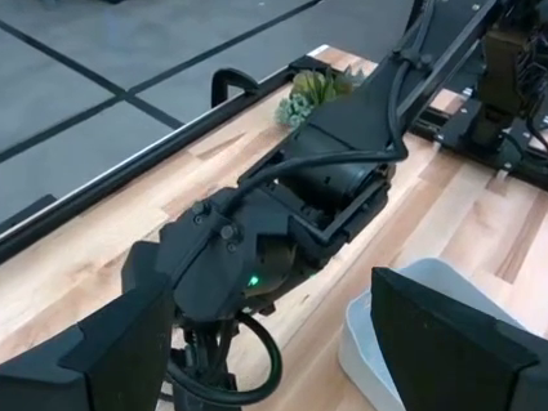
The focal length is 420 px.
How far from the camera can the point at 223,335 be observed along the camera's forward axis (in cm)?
30.1

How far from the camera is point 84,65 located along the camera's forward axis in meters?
2.47

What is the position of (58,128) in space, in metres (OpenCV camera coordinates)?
(-1.097, -0.395, 2.031)

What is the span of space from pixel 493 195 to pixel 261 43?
246.0 cm

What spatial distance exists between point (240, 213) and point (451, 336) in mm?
171

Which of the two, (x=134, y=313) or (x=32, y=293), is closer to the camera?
(x=134, y=313)

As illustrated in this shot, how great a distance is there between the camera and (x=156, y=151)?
63.9 centimetres

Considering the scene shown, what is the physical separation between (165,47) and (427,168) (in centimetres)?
242.4

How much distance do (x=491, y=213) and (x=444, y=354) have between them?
0.62 metres

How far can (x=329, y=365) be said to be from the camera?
44.2 cm

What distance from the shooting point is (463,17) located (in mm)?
324

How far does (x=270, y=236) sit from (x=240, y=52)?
8.840ft

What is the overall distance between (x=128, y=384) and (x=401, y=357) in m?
0.06

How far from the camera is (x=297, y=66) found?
850 millimetres

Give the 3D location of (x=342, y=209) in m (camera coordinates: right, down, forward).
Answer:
(0.043, 0.003, 0.276)

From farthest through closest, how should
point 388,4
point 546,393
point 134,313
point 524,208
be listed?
1. point 388,4
2. point 524,208
3. point 134,313
4. point 546,393

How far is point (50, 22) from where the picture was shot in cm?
283.7

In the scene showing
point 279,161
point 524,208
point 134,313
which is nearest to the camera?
point 134,313

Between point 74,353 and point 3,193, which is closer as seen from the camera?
point 74,353

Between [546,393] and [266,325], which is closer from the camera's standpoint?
[546,393]

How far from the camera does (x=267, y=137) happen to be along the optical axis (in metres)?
0.71

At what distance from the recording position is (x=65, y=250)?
1.662 feet

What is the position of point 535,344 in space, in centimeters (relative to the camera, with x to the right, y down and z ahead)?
(4.1, 2.2, 6.9)
